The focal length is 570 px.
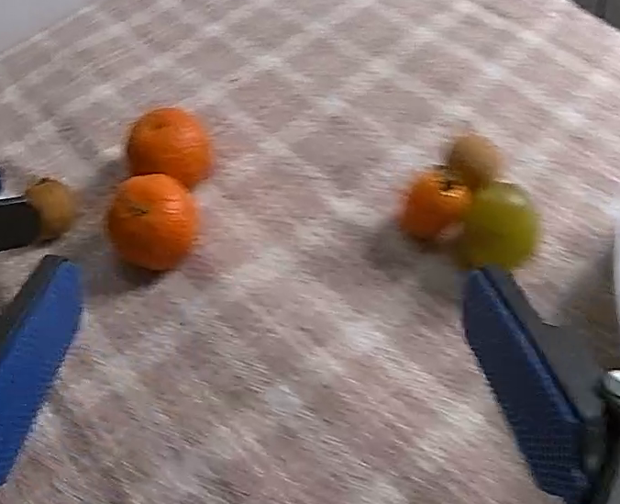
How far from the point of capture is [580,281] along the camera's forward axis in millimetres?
214

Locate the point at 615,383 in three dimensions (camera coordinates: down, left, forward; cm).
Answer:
(2.2, -4.6, 7.6)

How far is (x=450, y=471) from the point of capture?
178mm

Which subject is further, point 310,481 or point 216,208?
point 216,208

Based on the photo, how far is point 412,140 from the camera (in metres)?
0.26

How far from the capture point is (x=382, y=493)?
0.578ft

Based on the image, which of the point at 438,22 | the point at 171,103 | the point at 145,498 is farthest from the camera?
the point at 438,22

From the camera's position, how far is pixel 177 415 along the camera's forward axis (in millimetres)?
194

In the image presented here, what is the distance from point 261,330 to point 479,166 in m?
0.11

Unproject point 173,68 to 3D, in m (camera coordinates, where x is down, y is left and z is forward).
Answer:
(-0.102, 0.077, 0.300)

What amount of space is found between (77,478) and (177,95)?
19.7cm

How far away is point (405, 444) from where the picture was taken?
0.18 meters

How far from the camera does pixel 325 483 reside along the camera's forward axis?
0.588 ft

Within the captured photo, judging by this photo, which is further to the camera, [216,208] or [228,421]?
[216,208]

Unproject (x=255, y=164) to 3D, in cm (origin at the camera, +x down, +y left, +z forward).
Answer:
(-4.0, 2.5, 25.9)

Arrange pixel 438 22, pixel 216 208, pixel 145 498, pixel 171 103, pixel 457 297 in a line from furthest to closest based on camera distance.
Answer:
pixel 438 22 → pixel 171 103 → pixel 216 208 → pixel 457 297 → pixel 145 498

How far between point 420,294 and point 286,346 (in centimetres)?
5.5

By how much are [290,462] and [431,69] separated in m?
0.21

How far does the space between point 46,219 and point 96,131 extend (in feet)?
0.23

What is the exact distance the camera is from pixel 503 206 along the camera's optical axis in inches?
8.00

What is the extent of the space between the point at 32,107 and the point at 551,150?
0.28 meters

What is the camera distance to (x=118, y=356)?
0.682ft

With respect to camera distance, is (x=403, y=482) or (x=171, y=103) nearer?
(x=403, y=482)
